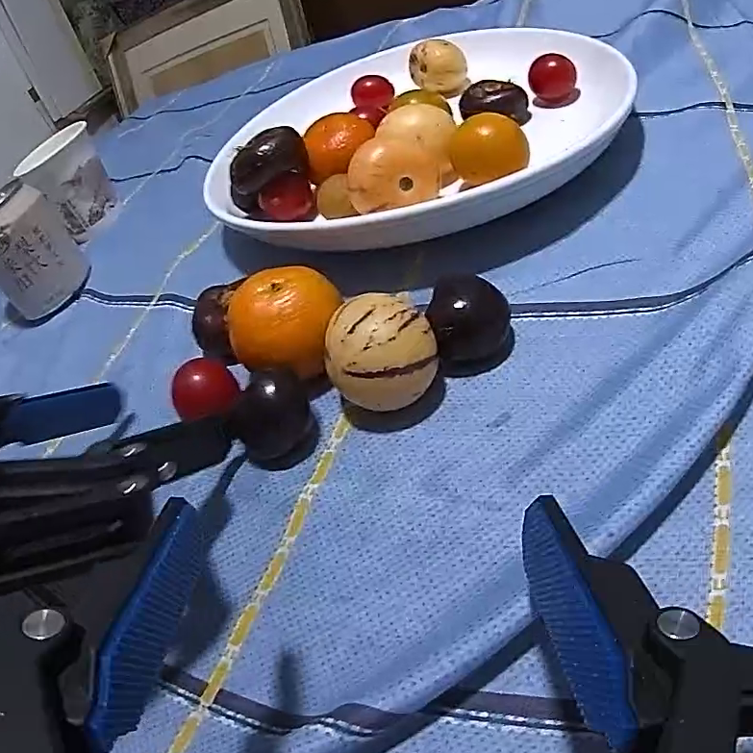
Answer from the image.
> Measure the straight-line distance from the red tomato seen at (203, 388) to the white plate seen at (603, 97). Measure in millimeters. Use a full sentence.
Going straight from the red tomato seen at (203, 388) to the white plate seen at (603, 97) covers 258 mm.
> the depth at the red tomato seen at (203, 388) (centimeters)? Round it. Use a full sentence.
In camera coordinates, the red tomato seen at (203, 388) has a depth of 22 cm.
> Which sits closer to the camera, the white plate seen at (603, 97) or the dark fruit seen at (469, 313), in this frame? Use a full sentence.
Between the white plate seen at (603, 97) and the dark fruit seen at (469, 313), the one more in the foreground is the dark fruit.
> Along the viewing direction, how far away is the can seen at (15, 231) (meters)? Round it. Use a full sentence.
Measured from the camera, the can seen at (15, 231) is 0.33 m away.
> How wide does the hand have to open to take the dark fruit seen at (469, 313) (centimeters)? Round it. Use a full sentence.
The dark fruit seen at (469, 313) has a width of 3 cm.
